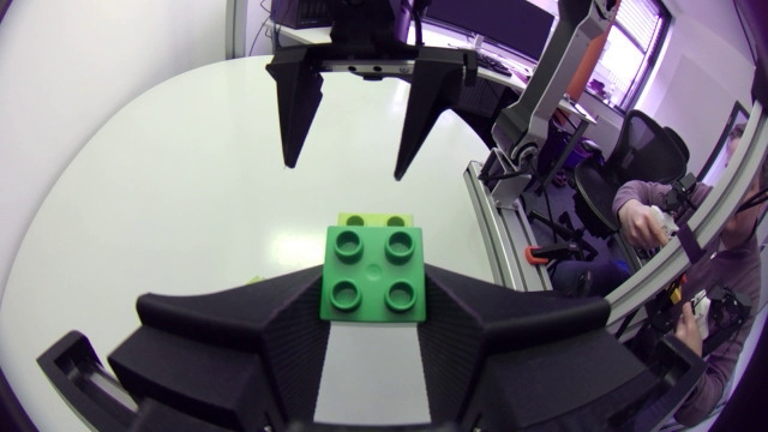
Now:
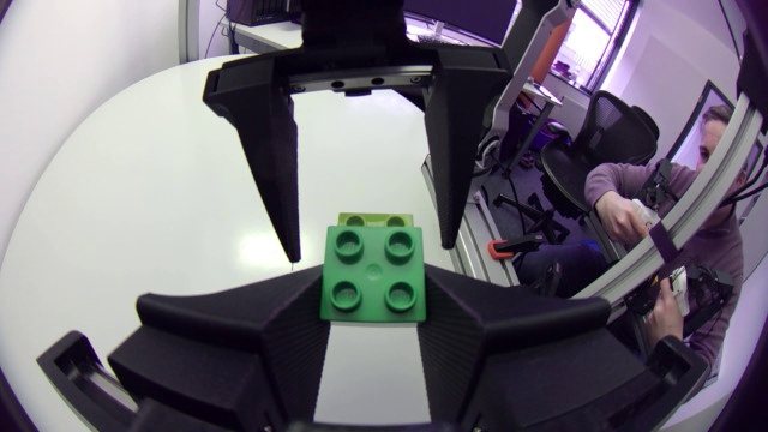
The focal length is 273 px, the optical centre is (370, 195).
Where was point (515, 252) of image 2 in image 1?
[550, 259]
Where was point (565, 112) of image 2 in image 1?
[600, 131]
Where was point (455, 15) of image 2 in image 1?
[496, 29]
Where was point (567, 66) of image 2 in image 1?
[602, 85]
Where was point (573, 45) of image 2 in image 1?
[607, 63]
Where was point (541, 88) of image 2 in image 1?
[577, 105]
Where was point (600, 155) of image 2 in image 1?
[631, 175]
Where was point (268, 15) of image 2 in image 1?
[312, 19]
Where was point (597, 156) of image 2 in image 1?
[628, 176]
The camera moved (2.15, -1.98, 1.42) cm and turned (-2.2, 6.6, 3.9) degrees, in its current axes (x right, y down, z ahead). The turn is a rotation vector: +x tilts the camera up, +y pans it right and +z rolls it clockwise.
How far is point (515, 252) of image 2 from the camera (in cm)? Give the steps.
Match in image 1: (550, 259)
Lens distortion: too large to triangulate
Depth by eye ≈ 35.8 cm
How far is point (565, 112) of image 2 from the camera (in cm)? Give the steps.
Match in image 1: (600, 131)
Lens distortion: too large to triangulate
Depth by eye ≈ 226.9 cm
